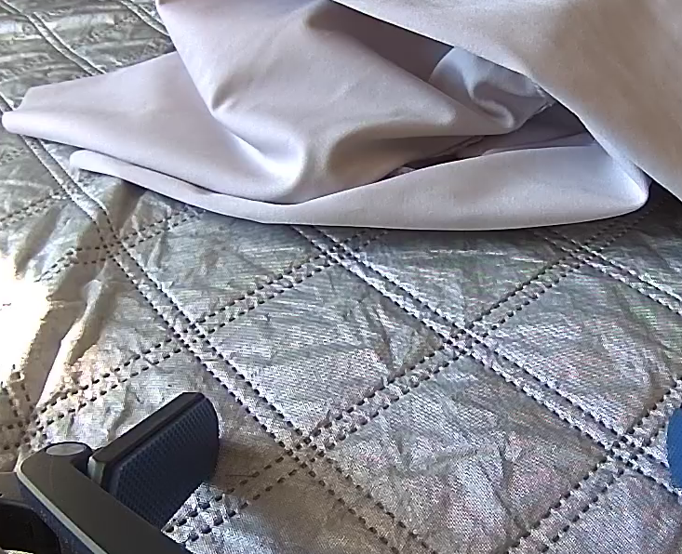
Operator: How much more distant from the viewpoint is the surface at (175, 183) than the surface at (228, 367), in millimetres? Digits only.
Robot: 53
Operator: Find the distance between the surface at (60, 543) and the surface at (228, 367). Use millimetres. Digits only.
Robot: 78
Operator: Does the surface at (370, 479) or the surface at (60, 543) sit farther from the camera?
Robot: surface at (370, 479)
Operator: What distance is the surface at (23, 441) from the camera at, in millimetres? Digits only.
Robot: 145
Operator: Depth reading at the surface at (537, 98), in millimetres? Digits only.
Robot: 183
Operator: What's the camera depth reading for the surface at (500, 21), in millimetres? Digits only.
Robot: 157
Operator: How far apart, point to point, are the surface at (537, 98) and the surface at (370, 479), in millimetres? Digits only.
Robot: 121
